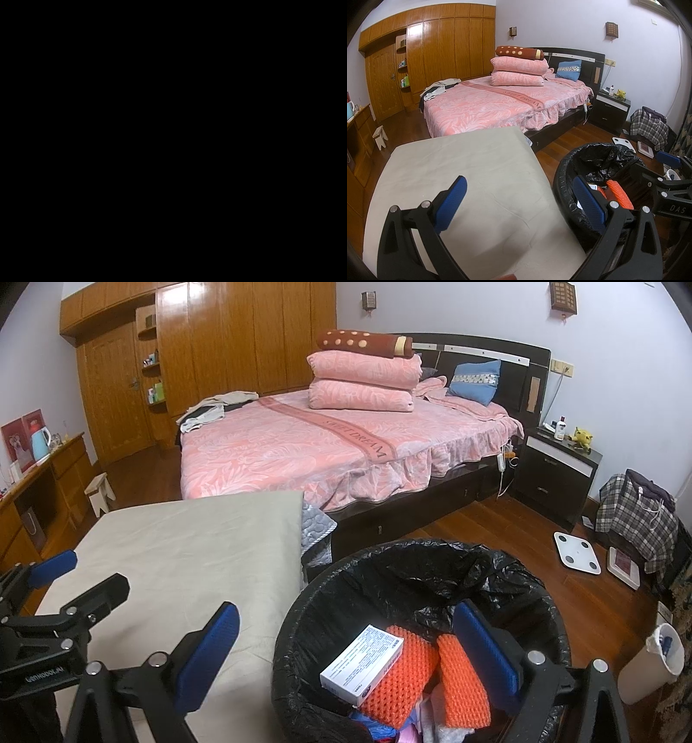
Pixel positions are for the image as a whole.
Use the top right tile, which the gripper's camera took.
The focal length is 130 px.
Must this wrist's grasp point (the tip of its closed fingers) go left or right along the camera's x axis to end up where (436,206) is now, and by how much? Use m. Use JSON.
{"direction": "left", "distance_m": 0.053}

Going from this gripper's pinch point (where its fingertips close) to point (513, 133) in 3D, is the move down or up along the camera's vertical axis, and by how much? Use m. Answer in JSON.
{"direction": "up", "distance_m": 0.065}

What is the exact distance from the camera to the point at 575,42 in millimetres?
1606

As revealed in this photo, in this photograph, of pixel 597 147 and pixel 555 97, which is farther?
pixel 555 97

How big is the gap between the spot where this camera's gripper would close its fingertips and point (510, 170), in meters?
0.230

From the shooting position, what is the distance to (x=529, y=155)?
41.5 cm

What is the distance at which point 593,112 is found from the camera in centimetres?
161.1

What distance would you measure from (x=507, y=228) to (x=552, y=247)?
0.320ft

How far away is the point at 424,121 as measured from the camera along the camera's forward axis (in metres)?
1.812

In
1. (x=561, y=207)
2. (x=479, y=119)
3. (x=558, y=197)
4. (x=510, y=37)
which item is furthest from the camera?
(x=510, y=37)

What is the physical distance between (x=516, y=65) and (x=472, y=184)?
1.313m

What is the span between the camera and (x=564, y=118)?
1243mm

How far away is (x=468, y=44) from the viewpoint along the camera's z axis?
2475mm

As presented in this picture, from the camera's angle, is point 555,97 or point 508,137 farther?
point 555,97

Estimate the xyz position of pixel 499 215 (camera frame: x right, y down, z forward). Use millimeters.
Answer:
(-44, 156, 244)

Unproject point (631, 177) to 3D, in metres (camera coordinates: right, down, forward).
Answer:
(0.390, 0.126, 0.328)

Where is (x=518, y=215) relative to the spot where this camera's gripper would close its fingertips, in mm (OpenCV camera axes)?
(-4, 120, 116)

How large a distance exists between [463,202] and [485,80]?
6.304 ft

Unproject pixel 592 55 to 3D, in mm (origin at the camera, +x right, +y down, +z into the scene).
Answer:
(1108, -1314, 1487)

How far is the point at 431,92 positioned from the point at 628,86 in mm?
2654

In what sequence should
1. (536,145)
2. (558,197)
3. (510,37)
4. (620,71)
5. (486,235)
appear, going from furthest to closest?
(510,37), (620,71), (536,145), (558,197), (486,235)

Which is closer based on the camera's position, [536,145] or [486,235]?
[486,235]

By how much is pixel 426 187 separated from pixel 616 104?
1.880 metres

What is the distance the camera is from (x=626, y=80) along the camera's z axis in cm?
130.1

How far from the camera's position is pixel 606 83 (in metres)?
1.576

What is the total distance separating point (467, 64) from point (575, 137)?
306.3cm

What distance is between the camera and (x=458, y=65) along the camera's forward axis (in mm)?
2618
